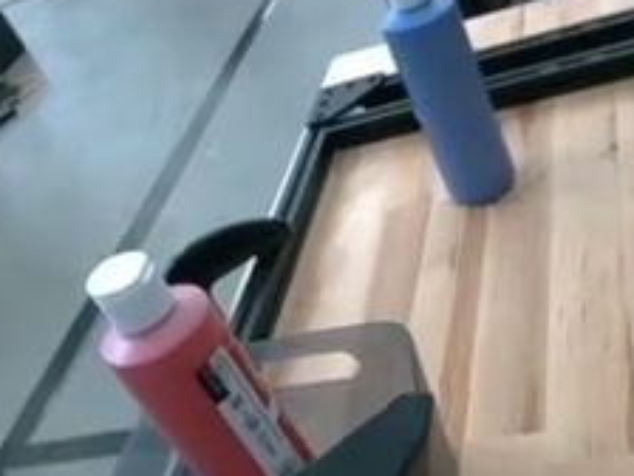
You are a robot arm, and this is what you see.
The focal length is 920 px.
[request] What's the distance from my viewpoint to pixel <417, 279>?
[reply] 58.9 centimeters
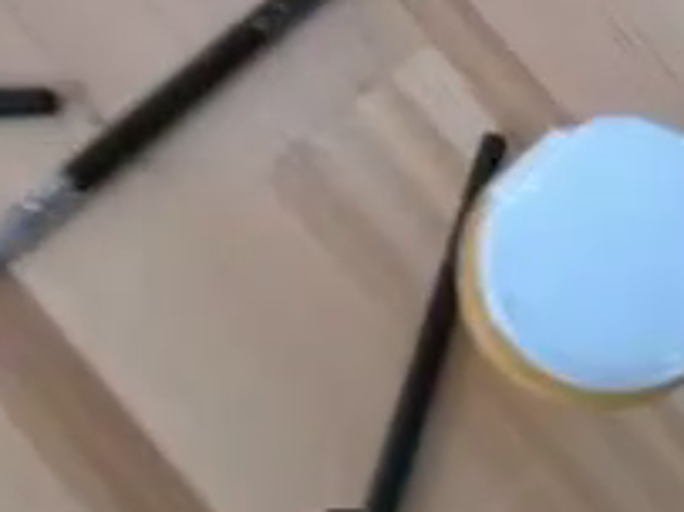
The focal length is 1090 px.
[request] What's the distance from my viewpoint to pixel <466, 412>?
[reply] 20.2 centimeters
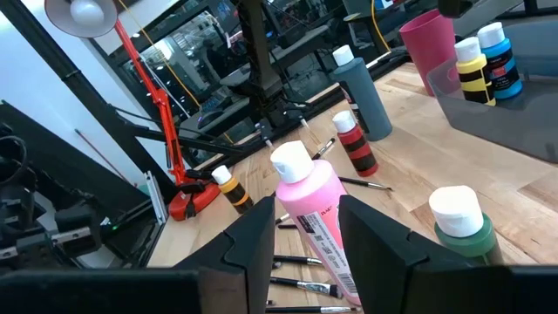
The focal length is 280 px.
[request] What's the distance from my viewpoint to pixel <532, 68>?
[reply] 40.4 centimeters
